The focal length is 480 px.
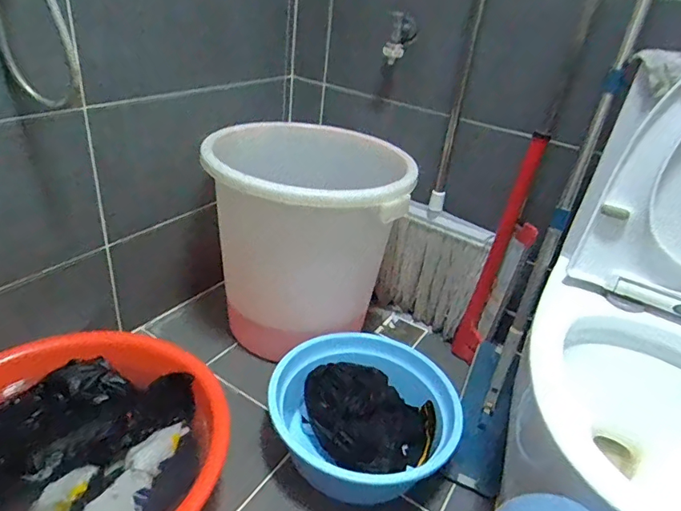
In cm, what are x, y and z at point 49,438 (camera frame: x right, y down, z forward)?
(-49.5, 31.1, 81.1)

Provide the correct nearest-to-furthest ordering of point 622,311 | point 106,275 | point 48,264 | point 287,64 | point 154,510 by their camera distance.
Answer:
point 154,510 < point 622,311 < point 48,264 < point 106,275 < point 287,64

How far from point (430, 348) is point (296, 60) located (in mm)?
958

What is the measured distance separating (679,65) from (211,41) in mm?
946

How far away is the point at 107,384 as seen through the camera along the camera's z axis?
0.918 metres

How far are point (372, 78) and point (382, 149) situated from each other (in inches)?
9.25

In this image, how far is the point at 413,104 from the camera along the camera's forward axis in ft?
4.279

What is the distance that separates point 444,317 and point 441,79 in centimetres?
63.9

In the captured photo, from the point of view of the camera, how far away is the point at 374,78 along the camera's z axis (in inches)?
52.95

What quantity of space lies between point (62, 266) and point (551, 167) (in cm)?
117.0

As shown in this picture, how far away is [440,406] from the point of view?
1.017 meters

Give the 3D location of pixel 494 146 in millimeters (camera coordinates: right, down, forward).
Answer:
(361, -256, 1118)

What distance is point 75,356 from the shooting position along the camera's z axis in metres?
0.936

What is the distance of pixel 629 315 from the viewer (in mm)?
853

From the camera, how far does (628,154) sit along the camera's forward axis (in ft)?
3.084

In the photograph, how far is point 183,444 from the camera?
86.6cm

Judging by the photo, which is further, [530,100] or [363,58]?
[363,58]

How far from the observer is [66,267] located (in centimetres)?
103.0

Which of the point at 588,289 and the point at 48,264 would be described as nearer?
the point at 588,289

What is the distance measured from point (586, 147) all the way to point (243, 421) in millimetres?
941

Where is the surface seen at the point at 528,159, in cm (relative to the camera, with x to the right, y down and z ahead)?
(43.7, -22.3, 111.1)

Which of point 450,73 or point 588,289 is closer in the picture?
point 588,289

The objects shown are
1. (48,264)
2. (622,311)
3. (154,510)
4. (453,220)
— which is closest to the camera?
(154,510)
